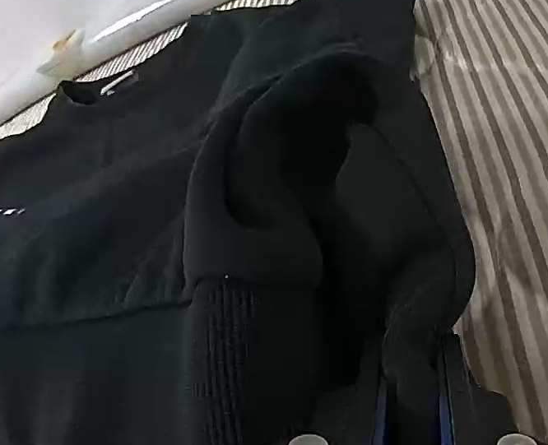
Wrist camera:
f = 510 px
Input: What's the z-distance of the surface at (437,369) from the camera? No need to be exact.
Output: 10 cm
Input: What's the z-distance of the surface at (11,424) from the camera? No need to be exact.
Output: 19 cm
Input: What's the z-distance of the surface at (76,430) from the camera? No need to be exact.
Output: 17 cm
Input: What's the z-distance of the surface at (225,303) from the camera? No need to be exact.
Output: 12 cm
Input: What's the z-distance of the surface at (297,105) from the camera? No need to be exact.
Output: 15 cm
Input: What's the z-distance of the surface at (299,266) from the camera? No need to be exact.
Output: 12 cm
